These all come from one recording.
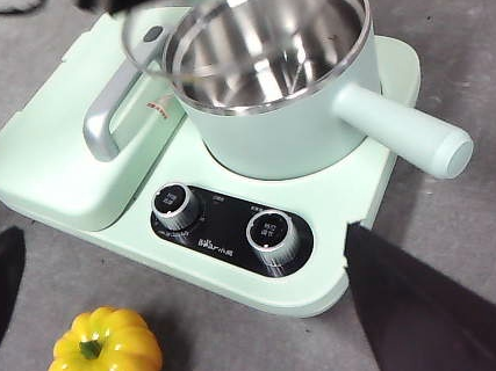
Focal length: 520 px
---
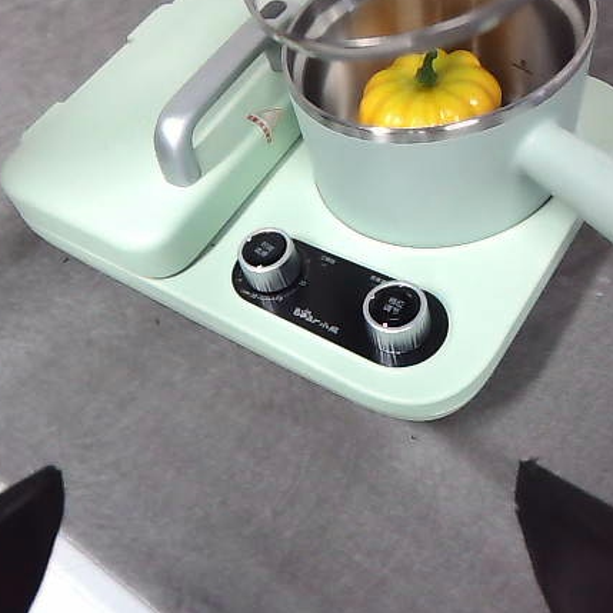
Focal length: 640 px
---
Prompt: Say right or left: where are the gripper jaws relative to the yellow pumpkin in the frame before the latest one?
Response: right

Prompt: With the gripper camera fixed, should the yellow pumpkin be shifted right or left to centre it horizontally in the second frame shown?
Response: left

